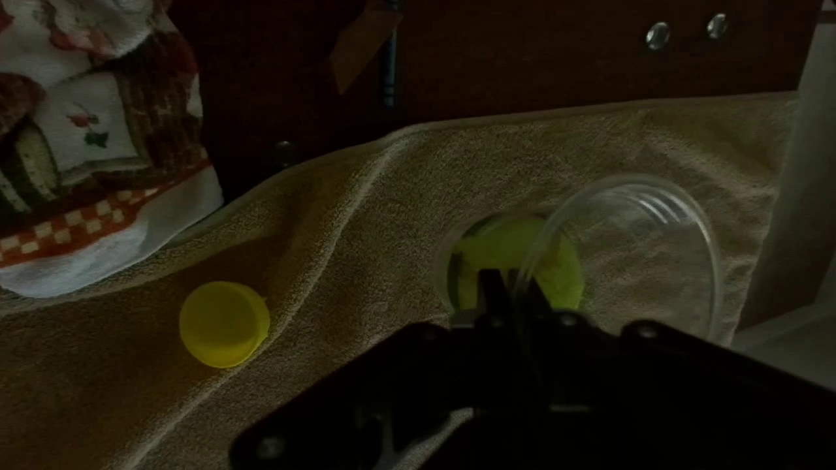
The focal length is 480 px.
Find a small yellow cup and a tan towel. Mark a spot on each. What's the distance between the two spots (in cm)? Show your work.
Small yellow cup: at (225, 314), depth ~ 33.6 cm
Tan towel: at (114, 403), depth ~ 36.2 cm
Gap in the image plane ~ 11.8 cm
Depth gap = 36.2 - 33.6 = 2.6 cm
Distance = sqrt(gap in the image plane**2 + depth gap**2) = sqrt(11.8**2 + 2.6**2) = 12.1 cm
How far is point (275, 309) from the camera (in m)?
0.36
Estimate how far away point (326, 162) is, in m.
0.34
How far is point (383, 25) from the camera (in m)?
0.31
